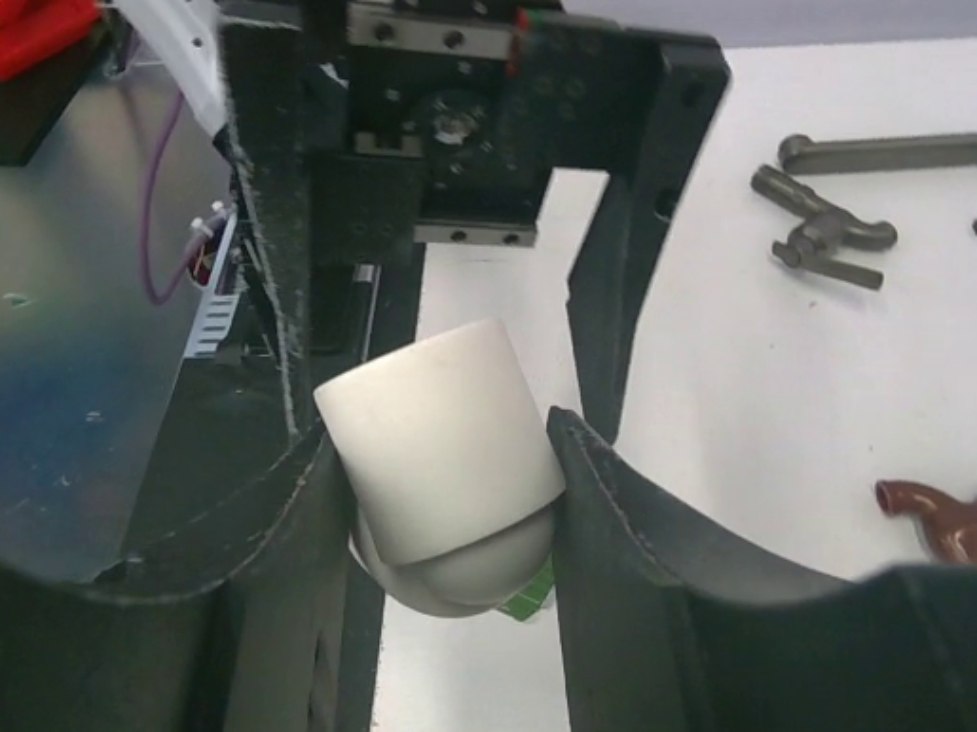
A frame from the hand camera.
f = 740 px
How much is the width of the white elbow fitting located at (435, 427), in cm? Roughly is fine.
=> 3 centimetres.
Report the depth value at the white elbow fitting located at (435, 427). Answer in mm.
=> 112 millimetres.
